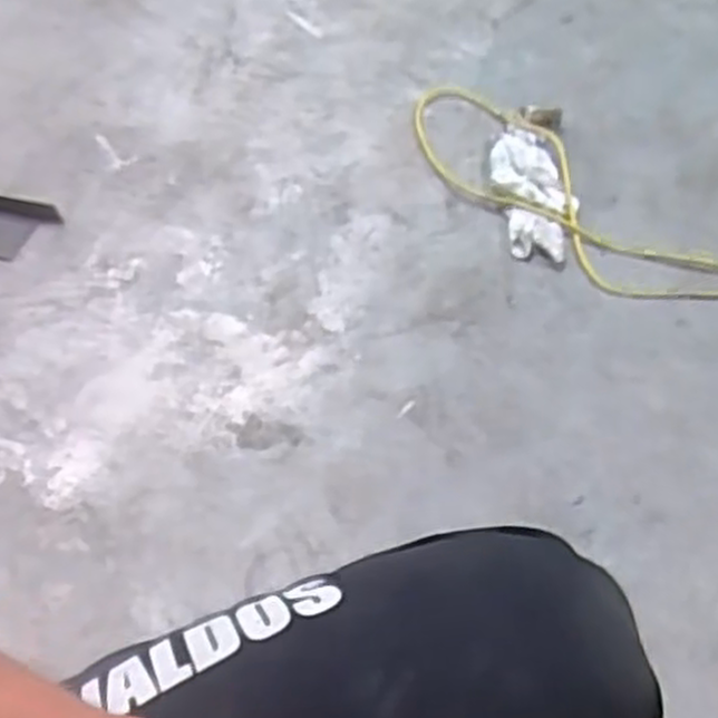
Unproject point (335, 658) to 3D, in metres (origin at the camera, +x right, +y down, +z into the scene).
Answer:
(-0.009, 0.116, 0.334)

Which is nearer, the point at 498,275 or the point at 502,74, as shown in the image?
the point at 498,275

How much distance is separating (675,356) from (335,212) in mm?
431

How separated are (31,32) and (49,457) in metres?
0.714

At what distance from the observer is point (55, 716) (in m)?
0.275

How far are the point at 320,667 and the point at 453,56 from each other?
0.953 meters

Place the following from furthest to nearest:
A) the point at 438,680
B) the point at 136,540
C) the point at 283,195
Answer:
1. the point at 283,195
2. the point at 136,540
3. the point at 438,680

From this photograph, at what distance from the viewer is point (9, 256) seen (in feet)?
3.467

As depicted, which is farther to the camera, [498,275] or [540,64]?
[540,64]

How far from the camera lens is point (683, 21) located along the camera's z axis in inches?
43.40

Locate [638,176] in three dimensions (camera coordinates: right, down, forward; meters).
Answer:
(0.325, -0.211, 0.996)

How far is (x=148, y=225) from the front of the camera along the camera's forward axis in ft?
3.511

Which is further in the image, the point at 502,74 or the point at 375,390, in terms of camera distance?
the point at 502,74

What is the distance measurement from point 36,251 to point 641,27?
0.799 m

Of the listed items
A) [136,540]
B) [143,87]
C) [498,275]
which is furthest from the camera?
[143,87]

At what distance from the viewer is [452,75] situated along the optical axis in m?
1.118

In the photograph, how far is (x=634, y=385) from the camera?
2.792ft

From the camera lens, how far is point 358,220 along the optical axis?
103.5 centimetres

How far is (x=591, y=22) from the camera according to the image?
3.719 ft

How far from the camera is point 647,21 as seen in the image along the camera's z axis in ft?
3.660

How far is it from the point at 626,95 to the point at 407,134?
0.274m

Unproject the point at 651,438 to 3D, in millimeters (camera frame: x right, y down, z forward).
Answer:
(285, 78, 822)

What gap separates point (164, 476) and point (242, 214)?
13.98 inches
